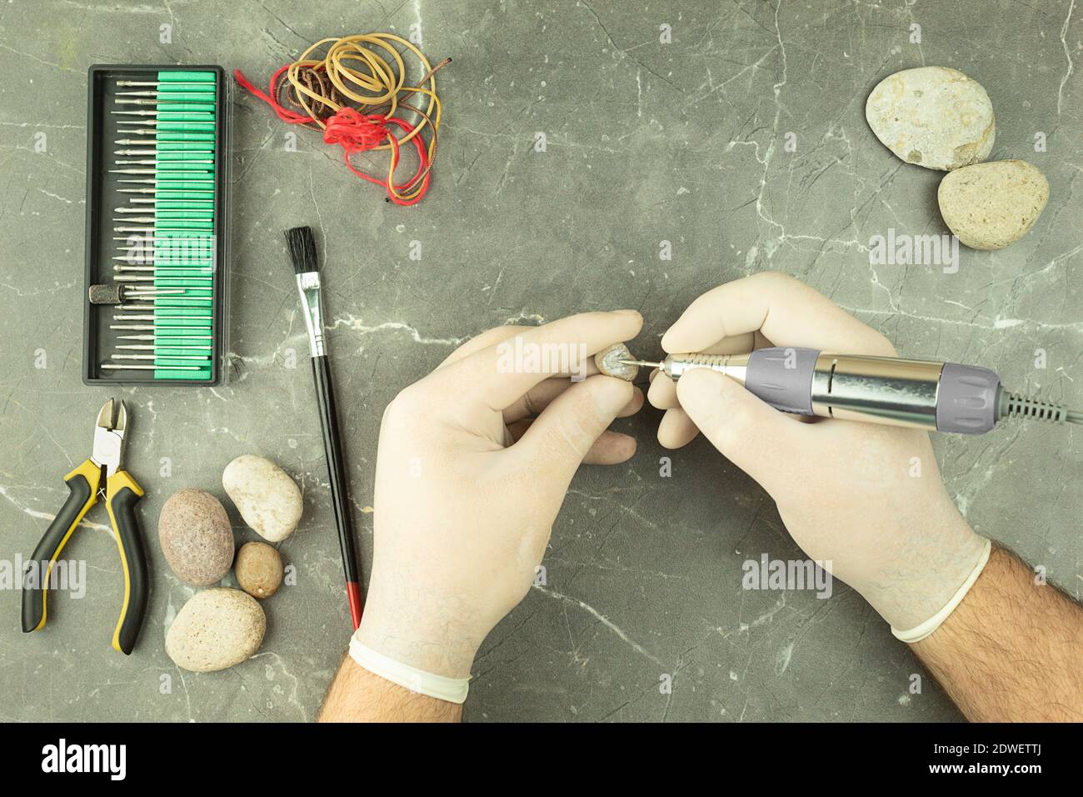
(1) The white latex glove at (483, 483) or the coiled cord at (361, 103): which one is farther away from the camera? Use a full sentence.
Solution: Looking at the white latex glove at (483, 483) and the coiled cord at (361, 103), the one further back is the coiled cord.
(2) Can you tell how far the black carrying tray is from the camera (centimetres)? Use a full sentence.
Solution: From where the picture was taken, the black carrying tray is about 47.1 cm away.
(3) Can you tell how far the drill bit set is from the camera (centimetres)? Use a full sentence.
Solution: The scene depth at the drill bit set is 46.2 cm.
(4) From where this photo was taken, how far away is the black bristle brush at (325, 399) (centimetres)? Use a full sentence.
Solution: The distance from the camera to the black bristle brush at (325, 399) is 46.1 cm.
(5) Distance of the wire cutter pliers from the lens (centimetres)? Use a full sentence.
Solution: Seen from the camera, the wire cutter pliers lie at a depth of 45.9 cm.
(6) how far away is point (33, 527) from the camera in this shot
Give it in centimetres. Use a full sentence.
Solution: The scene depth at point (33, 527) is 47.1 cm.
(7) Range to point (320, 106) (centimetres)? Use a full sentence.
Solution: The range from the camera to point (320, 106) is 46.9 cm.
